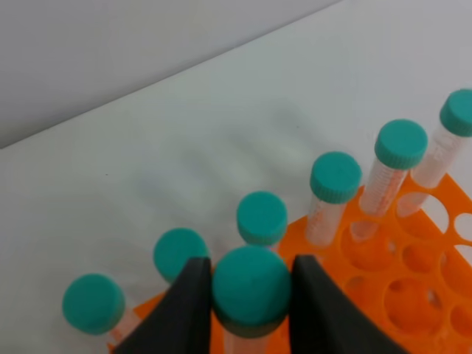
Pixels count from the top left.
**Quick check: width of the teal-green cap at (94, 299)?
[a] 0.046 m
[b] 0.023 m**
b

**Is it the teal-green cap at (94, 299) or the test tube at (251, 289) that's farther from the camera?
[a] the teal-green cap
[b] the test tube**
a

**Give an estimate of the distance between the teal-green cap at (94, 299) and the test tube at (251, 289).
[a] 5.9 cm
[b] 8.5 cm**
b

